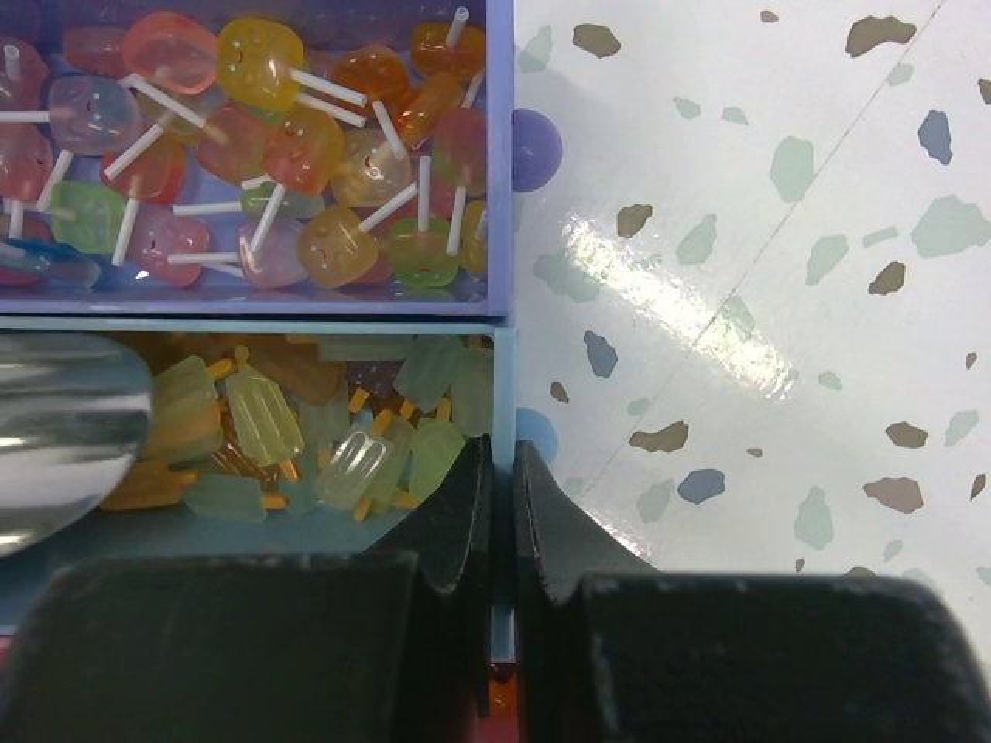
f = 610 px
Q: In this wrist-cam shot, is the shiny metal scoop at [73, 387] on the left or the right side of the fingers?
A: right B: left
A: B
